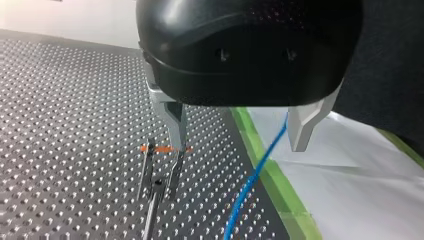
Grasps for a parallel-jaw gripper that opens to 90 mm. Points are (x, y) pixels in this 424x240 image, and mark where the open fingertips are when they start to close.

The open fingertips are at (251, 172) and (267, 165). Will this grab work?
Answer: No

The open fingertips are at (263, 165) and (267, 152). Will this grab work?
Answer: No

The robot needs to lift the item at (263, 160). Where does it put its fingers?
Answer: [[253, 161], [269, 169]]

